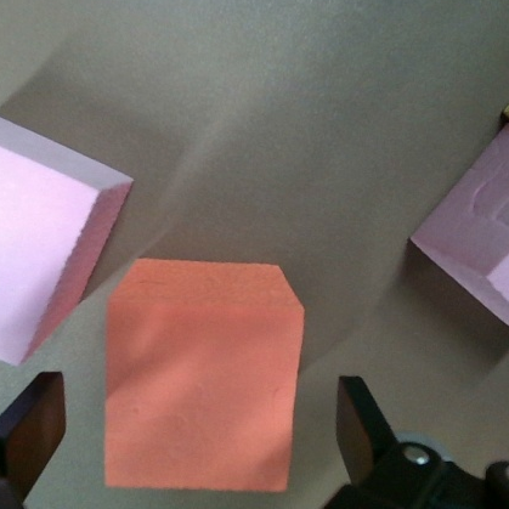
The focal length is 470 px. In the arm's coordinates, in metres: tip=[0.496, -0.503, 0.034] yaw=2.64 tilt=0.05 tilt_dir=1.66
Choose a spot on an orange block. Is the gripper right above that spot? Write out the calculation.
Orange block: pixel (204, 377)
Spot straight below the gripper: (201, 400)
Gap right in the picture: about 0.002 m
Gap up in the picture: about 0.017 m
Picture right, in the arm's axes = (cos(yaw), sin(yaw)) = (cos(2.64), sin(2.64)) = (-0.877, 0.481)
Picture up, in the arm's axes = (-sin(yaw), cos(yaw)) = (-0.481, -0.877)
Move = gap right * picture right + gap up * picture up = 0.002 * (-0.877, 0.481) + 0.017 * (-0.481, -0.877) = (-0.010, -0.014) m
Goal = tip + move = (0.496, -0.503) + (-0.010, -0.014) = (0.486, -0.517) m
Distance to move = sqrt((-0.010)^2 + (-0.014)^2) = 0.017 m
Lined up (within 0.02 m)? 0.017 < 0.02, so yes
